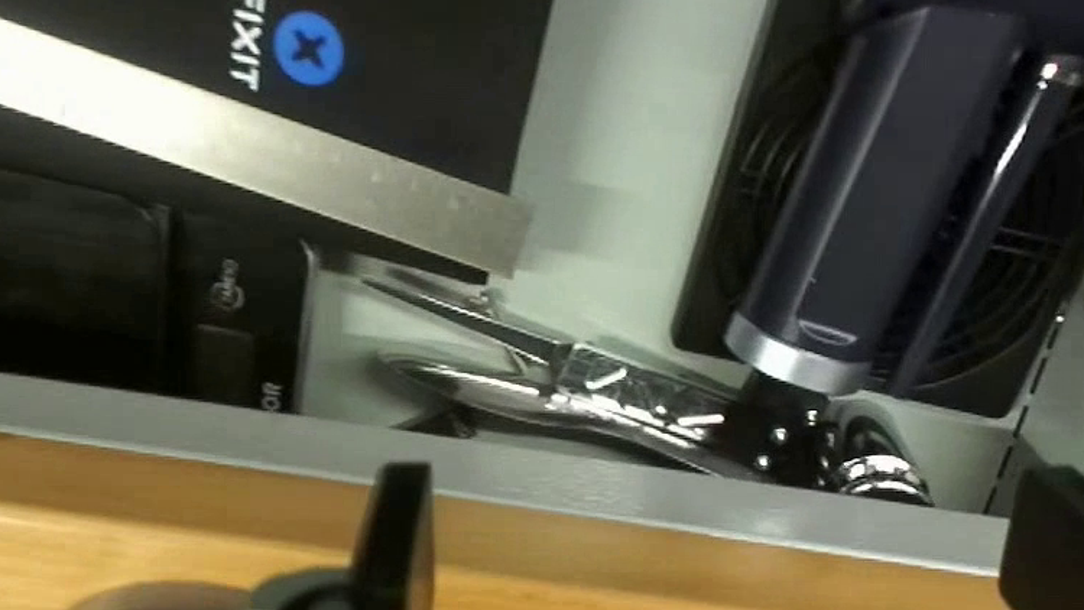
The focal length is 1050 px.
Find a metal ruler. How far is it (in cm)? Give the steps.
Location: (68, 80)
Opposite edges: (51, 122), (77, 47)
Apparent size = sqrt((77 - 51)**2 + (122 - 47)**2) = 79 px
Actual size ~ 2.5 cm
Depth = focal length * actual size / apparent size = 1050 * 2.5 / 79 = 33.2 cm
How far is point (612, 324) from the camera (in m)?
0.411
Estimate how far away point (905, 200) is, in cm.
34.0
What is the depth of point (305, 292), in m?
0.385
